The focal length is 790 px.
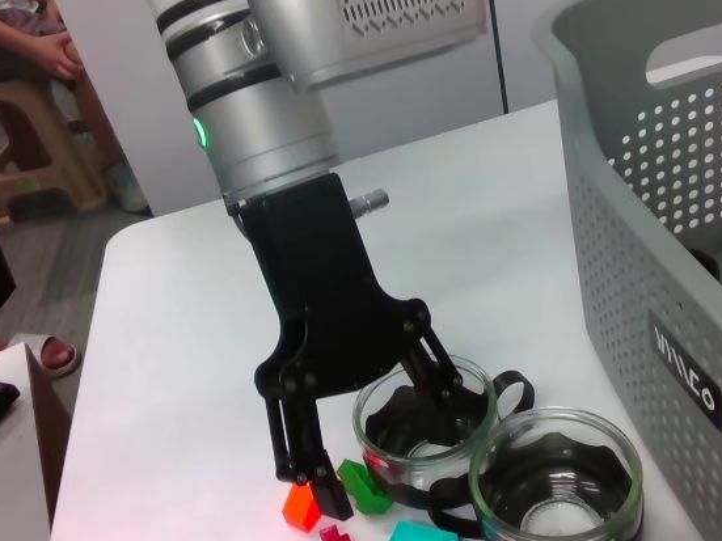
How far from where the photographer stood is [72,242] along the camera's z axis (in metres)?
2.311

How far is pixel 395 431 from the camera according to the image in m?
0.429

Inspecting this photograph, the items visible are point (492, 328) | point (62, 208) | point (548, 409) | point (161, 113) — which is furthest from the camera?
point (62, 208)

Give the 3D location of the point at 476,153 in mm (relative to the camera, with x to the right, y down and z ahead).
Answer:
(101, -102, 691)

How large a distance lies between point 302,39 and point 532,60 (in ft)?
1.831

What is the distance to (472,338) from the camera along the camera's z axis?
503 mm

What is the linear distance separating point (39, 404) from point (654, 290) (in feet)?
2.601

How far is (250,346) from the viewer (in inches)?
21.73

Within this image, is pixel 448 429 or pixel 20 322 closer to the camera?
pixel 448 429

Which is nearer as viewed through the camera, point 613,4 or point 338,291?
point 338,291

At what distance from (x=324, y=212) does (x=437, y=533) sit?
6.61 inches

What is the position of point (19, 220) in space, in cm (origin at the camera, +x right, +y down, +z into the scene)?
(-105.9, -15.4, 250.9)

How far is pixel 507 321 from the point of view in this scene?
0.507 m

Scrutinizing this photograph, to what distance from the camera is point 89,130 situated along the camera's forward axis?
97.31 inches

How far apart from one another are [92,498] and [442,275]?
0.876ft

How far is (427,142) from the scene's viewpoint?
0.732 metres

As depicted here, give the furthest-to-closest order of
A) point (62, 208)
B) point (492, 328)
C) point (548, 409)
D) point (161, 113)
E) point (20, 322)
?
point (62, 208) → point (20, 322) → point (161, 113) → point (492, 328) → point (548, 409)

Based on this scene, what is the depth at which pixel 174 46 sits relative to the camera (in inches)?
12.41

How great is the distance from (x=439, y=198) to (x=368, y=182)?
0.256 feet

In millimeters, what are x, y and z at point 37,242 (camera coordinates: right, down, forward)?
(-945, -80, 2363)

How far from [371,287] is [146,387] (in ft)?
0.865

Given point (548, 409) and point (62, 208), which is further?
point (62, 208)

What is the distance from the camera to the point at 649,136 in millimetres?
455
